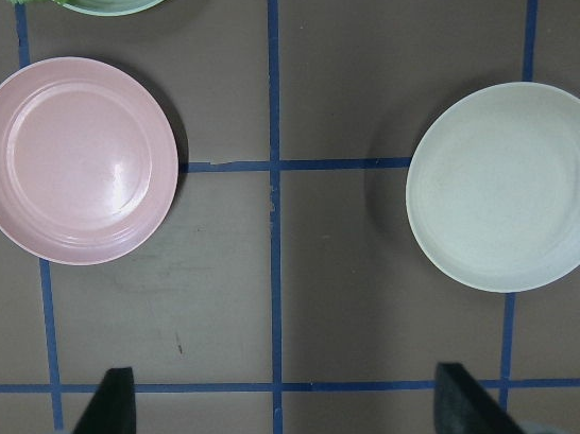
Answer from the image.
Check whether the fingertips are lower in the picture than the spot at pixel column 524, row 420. no
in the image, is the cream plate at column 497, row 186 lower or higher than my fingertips higher
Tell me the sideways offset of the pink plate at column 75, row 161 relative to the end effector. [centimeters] 18.2 to the left
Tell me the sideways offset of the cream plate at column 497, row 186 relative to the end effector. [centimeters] 23.2 to the right
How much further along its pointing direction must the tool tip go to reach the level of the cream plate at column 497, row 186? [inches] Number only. 12.8
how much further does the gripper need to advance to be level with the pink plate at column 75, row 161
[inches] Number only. 13.4
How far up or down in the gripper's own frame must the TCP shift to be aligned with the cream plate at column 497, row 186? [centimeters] 3.5 up
